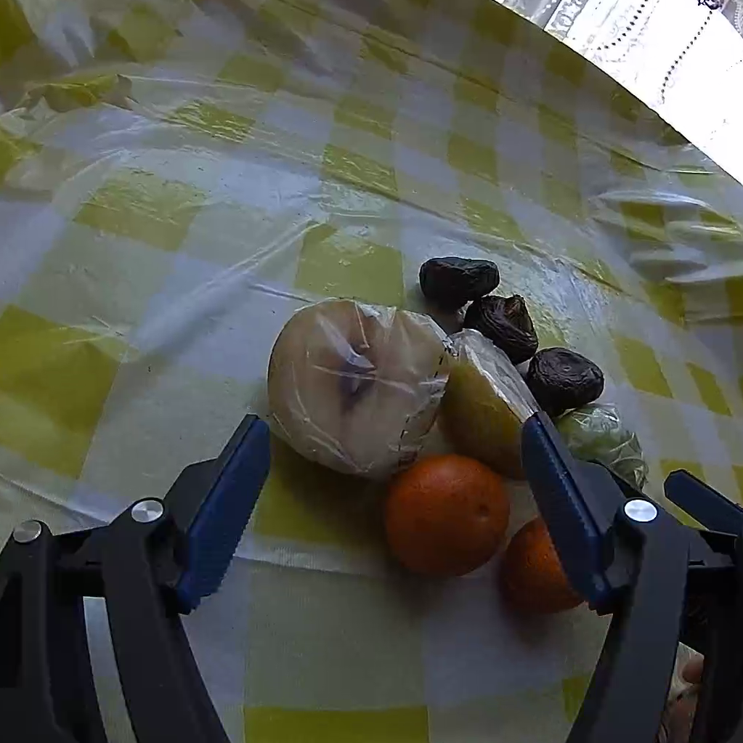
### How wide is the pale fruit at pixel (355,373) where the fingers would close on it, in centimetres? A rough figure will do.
Approx. 6 centimetres.

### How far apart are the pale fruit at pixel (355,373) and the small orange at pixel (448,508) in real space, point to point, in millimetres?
Approx. 53 millimetres.

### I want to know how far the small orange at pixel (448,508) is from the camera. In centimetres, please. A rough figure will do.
Approx. 12 centimetres.

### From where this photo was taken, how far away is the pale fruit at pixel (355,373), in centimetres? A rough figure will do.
Approx. 15 centimetres.

